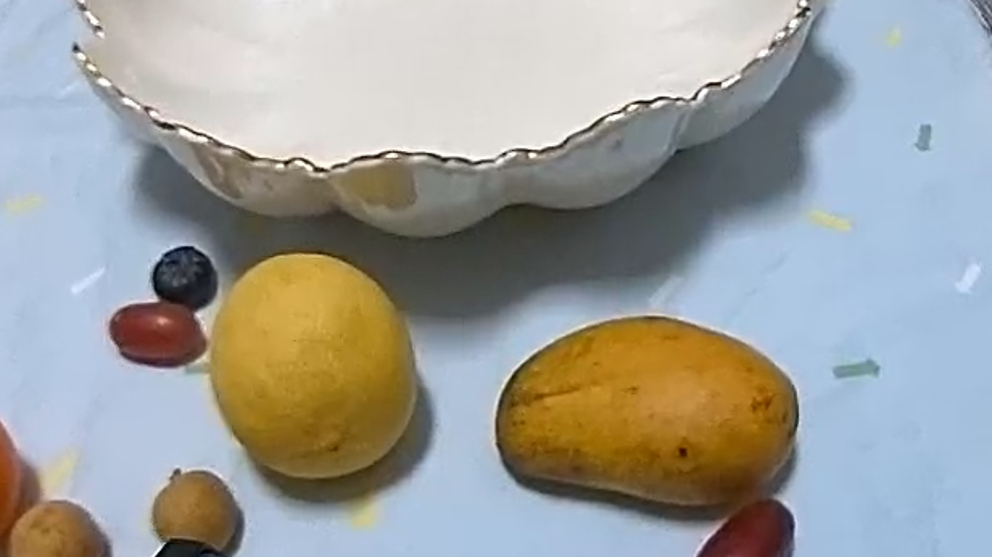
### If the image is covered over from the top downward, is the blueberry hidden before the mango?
yes

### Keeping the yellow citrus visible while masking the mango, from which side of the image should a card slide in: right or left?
right

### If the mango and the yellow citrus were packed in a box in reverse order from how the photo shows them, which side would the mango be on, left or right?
left

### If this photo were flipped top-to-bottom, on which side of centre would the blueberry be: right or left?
left

